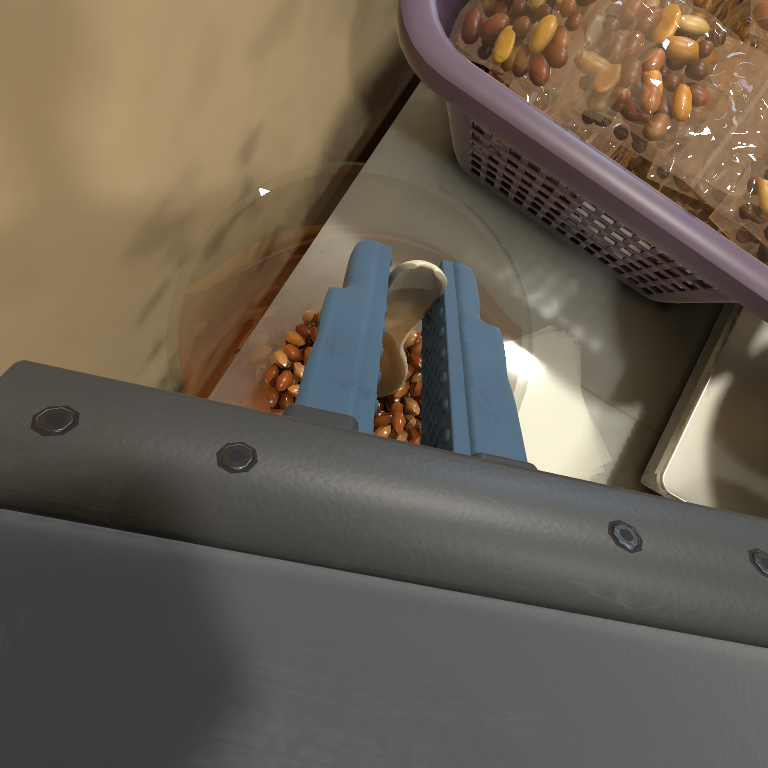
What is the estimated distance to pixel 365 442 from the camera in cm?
6.7

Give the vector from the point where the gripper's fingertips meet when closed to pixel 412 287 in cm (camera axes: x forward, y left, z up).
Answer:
(-1.4, -0.1, -0.4)

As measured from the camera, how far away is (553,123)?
7.92 inches

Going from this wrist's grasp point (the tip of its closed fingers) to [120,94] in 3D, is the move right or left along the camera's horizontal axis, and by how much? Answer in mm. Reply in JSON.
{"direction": "left", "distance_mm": 83}

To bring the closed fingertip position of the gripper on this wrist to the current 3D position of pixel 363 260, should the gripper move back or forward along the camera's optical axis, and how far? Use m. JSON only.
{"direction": "back", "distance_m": 0.019}

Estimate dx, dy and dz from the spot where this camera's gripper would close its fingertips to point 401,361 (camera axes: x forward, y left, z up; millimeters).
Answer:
(85, -1, -20)

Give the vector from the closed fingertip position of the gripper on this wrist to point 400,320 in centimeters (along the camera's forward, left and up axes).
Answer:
(1.8, 0.2, -0.9)

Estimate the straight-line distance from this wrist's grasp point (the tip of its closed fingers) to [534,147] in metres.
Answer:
0.101

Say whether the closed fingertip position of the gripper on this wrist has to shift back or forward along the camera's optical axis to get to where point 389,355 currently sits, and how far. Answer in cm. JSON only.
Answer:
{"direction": "forward", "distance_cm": 9.8}

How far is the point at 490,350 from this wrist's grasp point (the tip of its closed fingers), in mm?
46

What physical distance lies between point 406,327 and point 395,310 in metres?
0.011

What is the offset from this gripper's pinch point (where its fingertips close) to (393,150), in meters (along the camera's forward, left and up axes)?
(0.169, 0.001, 0.117)

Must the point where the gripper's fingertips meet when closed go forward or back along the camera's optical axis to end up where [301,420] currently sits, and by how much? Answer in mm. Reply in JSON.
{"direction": "back", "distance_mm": 82}

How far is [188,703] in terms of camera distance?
0.133ft

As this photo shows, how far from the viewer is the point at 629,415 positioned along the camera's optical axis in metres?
0.307

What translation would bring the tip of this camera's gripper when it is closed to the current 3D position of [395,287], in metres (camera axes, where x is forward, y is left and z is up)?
(-0.014, 0.004, -0.004)

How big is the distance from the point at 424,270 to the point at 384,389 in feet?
0.497

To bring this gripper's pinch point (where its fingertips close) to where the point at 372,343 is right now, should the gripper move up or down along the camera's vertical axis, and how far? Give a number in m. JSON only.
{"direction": "down", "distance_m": 0.022}

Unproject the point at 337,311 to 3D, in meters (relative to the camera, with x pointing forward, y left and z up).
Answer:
(0.110, 0.010, 0.016)
